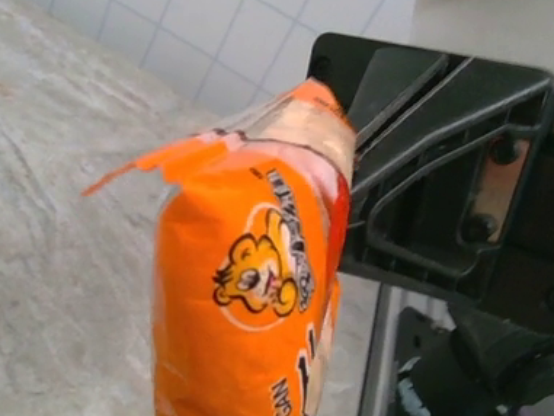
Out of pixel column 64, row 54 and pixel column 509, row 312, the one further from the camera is pixel column 64, row 54.
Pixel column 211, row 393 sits 7 centimeters from the camera.
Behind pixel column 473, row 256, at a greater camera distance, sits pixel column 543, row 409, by 39 centimeters.
